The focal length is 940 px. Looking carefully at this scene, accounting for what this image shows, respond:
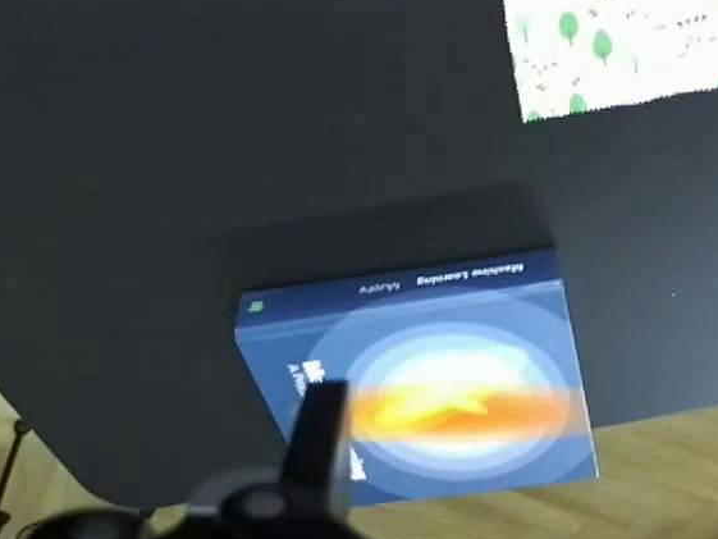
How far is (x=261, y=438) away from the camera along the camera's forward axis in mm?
819

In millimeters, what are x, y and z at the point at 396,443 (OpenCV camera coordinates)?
(30, 138, 737)

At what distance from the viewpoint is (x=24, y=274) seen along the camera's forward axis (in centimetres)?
72.3

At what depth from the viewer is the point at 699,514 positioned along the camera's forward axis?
73.96 inches

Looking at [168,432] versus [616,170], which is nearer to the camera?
[616,170]

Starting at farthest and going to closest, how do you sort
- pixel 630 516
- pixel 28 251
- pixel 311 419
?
pixel 630 516 → pixel 28 251 → pixel 311 419

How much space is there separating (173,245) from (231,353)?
11.1cm

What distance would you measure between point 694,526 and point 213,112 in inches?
64.62

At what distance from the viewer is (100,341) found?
2.495ft

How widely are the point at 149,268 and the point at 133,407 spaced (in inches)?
6.27

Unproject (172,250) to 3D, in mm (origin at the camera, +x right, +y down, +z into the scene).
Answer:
(-134, -13, 695)

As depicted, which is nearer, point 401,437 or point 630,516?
point 401,437

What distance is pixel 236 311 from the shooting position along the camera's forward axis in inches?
28.65

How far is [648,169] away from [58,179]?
1.312 feet

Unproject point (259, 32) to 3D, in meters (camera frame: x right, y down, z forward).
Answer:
(-0.059, -0.143, 0.582)

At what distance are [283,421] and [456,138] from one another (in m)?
0.267

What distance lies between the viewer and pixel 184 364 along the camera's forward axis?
2.523ft

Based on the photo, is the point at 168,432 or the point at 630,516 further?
the point at 630,516

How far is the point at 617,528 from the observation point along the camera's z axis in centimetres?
192.9

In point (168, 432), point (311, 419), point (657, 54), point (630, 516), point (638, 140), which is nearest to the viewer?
point (311, 419)

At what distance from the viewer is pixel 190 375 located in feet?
2.550

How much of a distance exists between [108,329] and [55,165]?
0.150 meters

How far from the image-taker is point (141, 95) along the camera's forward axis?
617 mm
